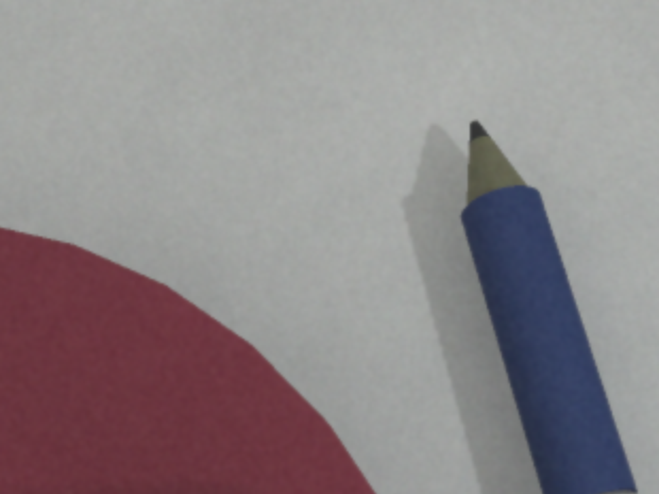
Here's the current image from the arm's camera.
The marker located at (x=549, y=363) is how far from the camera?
From the lens, the marker located at (x=549, y=363) is about 227 millimetres away.

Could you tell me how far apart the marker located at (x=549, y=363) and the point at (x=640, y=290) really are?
In the real scene, the marker located at (x=549, y=363) and the point at (x=640, y=290) are separated by 32 millimetres, point to point.

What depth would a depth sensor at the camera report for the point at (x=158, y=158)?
In camera coordinates, the point at (x=158, y=158) has a depth of 280 millimetres.

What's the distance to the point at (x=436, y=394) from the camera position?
From where the picture was taken, the point at (x=436, y=394) is about 246 millimetres away.

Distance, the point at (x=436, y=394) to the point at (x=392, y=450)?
Taking depth into account, the point at (x=436, y=394) and the point at (x=392, y=450) are 14 millimetres apart.

